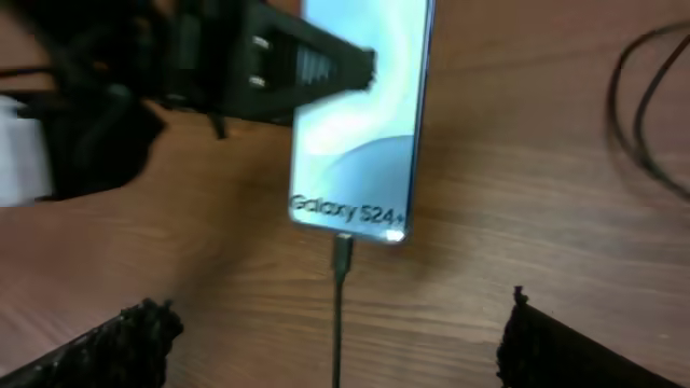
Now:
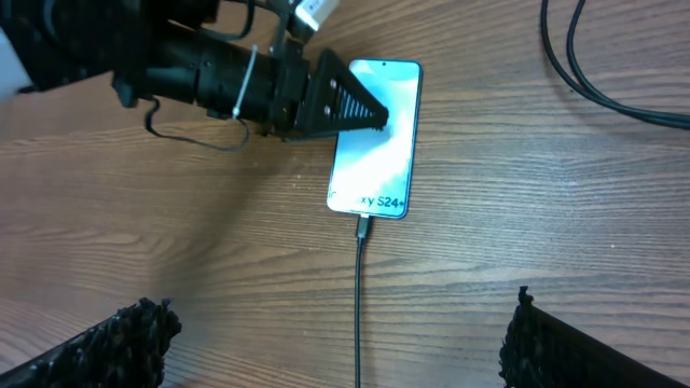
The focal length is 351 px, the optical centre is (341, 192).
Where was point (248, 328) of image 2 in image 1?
[266, 347]
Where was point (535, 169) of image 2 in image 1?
[584, 241]
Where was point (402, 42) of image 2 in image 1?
[462, 92]
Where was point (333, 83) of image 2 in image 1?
moved
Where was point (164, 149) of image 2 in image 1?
[211, 155]
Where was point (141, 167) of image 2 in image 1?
[186, 169]
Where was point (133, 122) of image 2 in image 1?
[185, 124]
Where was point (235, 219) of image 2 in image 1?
[270, 236]
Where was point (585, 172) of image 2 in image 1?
[638, 254]
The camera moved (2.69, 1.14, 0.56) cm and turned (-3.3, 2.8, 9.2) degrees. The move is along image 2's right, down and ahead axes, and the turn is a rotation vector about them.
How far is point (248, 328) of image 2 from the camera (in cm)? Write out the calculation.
Same point in image 1: (266, 347)
Lens distortion: small
Corrected for the turn = (266, 347) rotated by (3.3, -2.8, -9.2) degrees = (274, 336)
Disparity in x = 274 - 248 = 26 px
Pixels from centre = 274 - 341 = -67 px
Depth = (focal length * move right - pixels from centre * move ahead) / disparity = (351 * 2.69 - (-67) * 0.56) / 26 = (944.19 - (-37.52)) / 26 = 981.71 / 26 = 37.8 cm
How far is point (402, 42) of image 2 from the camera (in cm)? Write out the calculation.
Same point in image 1: (462, 92)
Lens distortion: small
Corrected for the turn = (462, 92) rotated by (3.3, -2.8, -9.2) degrees = (426, 55)
Disparity in x = 426 - 402 = 24 px
Pixels from centre = 426 - 341 = 85 px
Depth = (focal length * move right - pixels from centre * move ahead) / disparity = (351 * 2.69 - 85 * 0.56) / 24 = (944.19 - 47.6) / 24 = 896.59 / 24 = 37.4 cm
